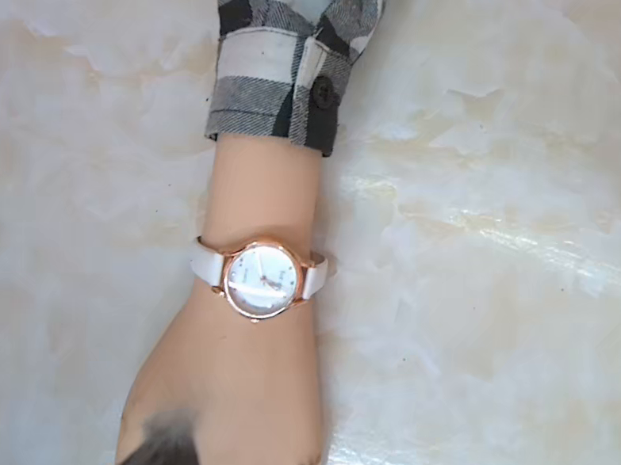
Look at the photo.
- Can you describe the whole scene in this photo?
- A forearm, seen from above, extends down from a black, white and grey plaid cuff and rests against a pale, marble-patterned surface. On the wrist is a round watch with a rose-gold case and a white strap. A blurry dark shape appears near the bottom edge, over the hand.
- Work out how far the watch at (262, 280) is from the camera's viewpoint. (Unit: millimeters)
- 237 millimeters.
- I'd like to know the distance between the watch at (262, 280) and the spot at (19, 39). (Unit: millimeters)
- 175 millimeters.
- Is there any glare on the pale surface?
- Yes, bright shiny reflections show on the right side of the surface.
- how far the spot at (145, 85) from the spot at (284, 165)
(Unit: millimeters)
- 95 millimeters.
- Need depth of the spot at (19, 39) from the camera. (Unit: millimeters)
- 297 millimeters.
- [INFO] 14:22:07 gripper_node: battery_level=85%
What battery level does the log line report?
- 85%
